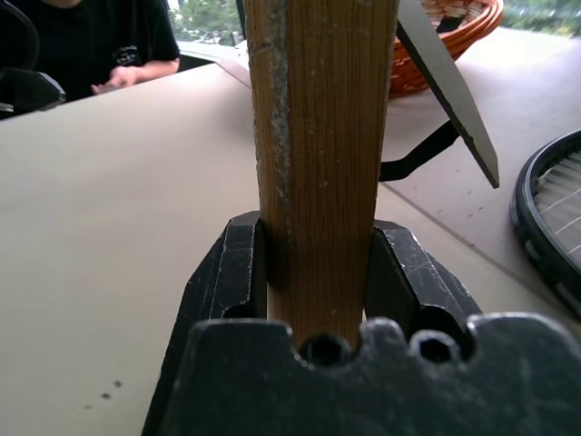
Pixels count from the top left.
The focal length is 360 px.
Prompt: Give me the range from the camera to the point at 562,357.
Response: 2.2 inches

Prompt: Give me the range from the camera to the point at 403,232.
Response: 3.5 inches

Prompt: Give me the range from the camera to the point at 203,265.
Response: 2.9 inches

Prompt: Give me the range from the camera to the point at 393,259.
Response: 3.1 inches

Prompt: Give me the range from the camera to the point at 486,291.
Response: 7.8 inches

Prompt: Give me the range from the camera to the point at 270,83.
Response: 2.9 inches

